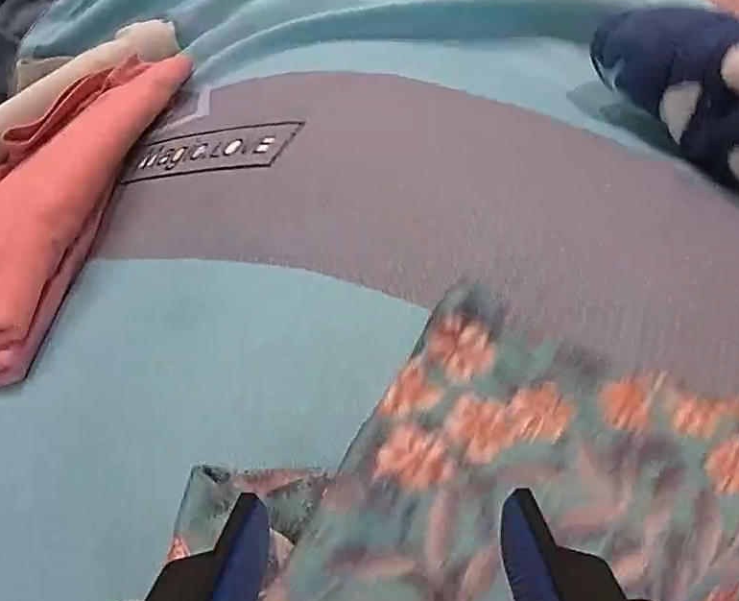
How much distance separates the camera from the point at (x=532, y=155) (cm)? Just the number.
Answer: 26.9
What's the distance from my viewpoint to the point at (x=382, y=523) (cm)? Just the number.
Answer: 15.3
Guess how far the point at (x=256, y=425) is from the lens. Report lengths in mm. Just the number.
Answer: 192
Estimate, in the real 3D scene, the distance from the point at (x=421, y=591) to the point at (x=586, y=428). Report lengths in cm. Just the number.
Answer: 7.0
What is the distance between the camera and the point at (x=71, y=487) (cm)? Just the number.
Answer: 20.1
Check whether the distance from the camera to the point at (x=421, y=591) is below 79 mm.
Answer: No
